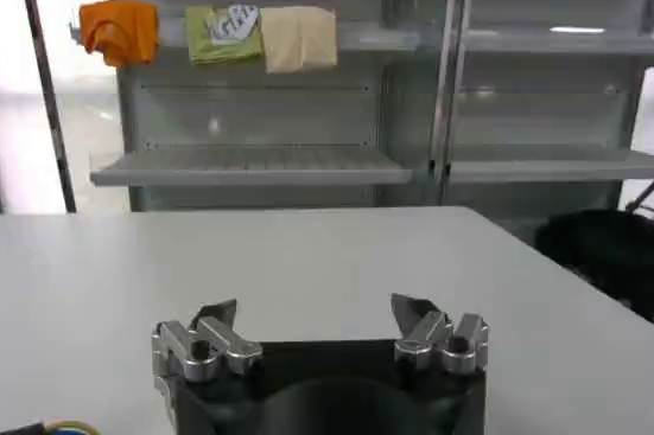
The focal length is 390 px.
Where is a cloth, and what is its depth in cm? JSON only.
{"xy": [298, 27], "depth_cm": 99.6}
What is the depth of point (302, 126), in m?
1.44
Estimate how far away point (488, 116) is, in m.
1.46
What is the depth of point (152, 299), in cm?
34.9
